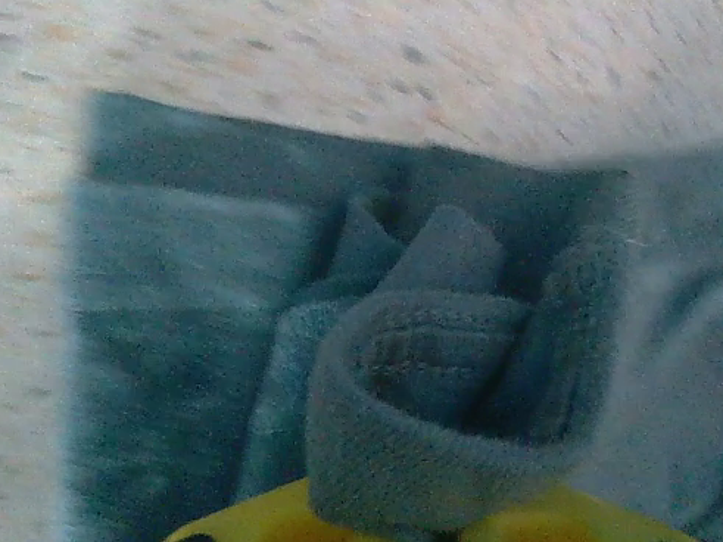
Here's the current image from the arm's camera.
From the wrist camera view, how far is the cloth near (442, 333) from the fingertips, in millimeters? about 26 millimeters
